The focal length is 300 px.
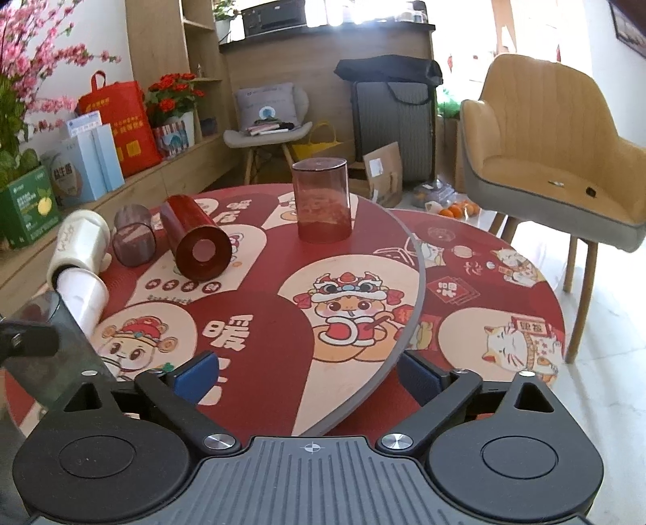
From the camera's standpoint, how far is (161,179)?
1114mm

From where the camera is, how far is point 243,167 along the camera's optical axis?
1936 millimetres

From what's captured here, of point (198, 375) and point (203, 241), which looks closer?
point (198, 375)

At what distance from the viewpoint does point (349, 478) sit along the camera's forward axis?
1.82 inches

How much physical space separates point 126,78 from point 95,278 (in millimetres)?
1669

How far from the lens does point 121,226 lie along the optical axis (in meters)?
0.346

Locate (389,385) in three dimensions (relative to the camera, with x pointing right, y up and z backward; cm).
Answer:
(6.6, -9.1, -24.7)

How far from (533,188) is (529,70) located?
1.778ft

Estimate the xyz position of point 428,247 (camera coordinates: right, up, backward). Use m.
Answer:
(0.177, 0.052, -0.440)

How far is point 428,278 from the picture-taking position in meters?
0.375

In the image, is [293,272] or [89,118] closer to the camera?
[293,272]

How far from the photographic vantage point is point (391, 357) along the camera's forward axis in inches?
8.23

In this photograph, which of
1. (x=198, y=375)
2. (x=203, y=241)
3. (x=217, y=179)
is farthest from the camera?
(x=217, y=179)

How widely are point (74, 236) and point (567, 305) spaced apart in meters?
1.332

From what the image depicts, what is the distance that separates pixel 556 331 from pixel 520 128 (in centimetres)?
77.6

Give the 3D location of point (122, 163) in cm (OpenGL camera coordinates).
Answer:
(-75.2, 46.6, -94.5)

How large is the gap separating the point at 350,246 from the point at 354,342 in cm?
15.1

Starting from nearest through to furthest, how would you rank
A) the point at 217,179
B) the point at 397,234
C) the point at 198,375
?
the point at 198,375 < the point at 397,234 < the point at 217,179

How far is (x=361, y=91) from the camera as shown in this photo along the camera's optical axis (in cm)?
140.0

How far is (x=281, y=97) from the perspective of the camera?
1.496 meters

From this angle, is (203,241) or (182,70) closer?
(203,241)

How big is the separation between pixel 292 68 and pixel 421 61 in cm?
78.9

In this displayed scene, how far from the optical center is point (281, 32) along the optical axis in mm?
1388
